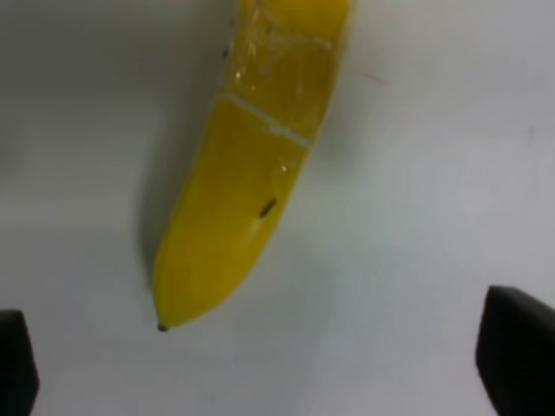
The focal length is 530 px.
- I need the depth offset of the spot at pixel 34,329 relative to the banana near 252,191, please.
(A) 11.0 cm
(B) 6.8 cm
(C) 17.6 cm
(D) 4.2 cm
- (D)
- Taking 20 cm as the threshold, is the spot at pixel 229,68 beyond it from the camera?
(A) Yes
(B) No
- (B)
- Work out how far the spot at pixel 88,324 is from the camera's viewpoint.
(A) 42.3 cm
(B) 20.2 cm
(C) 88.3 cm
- (B)
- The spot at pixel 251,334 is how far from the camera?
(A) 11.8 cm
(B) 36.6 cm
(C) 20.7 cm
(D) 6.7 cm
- (C)
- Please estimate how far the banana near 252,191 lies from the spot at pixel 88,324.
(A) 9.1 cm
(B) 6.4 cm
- (A)
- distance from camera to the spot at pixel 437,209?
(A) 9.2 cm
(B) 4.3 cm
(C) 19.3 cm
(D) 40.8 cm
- (C)
